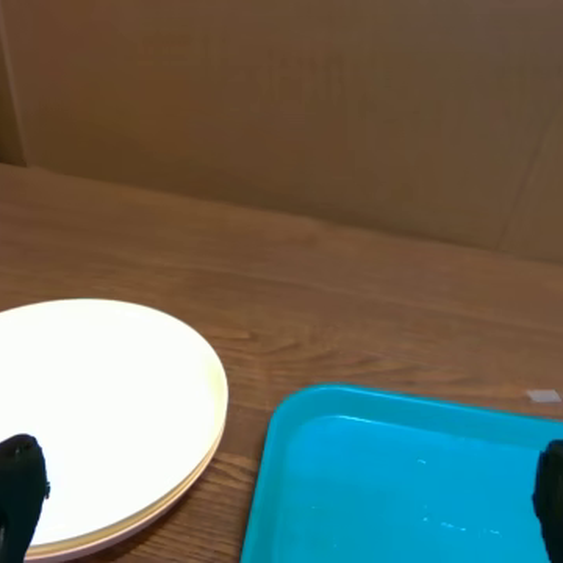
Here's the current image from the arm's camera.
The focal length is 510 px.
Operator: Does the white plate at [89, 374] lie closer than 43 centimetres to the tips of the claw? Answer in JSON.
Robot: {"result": true}
